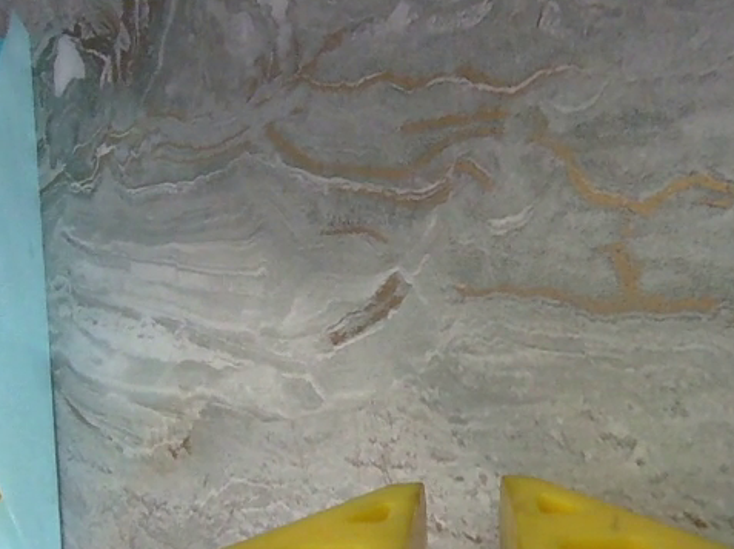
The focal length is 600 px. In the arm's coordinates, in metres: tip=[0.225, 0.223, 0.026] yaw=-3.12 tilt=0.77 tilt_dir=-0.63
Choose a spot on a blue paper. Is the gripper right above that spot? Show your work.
Blue paper: at (5, 320)
Spot straight below the gripper: (504, 488)
Gap right in the picture: about -0.179 m
Gap up in the picture: about 0.025 m
Picture right, in the arm's axes = (cos(yaw), sin(yaw)) = (cos(-3.12), sin(-3.12)) = (-1.000, -0.022)
Picture up, in the arm's axes = (-sin(yaw), cos(yaw)) = (0.022, -1.000)
Move = gap right * picture right + gap up * picture up = -0.179 * (-1.000, -0.022) + 0.025 * (0.022, -1.000) = (0.180, -0.021) m
Target = tip + move = (0.225, 0.223) + (0.180, -0.021) = (0.405, 0.202) m
Length of the move = sqrt(0.180^2 + (-0.021)^2) = 0.181 m
Lined up (within 0.02 m)? 0.181 >= 0.02, so no
